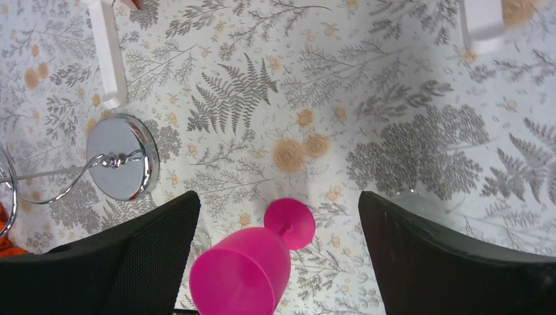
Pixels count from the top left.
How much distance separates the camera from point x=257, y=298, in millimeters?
239
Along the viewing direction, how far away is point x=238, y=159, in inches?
16.1
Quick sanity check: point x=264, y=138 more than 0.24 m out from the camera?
yes
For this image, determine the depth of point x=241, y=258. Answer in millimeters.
244
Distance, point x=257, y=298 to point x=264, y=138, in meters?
0.210
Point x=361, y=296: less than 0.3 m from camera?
no
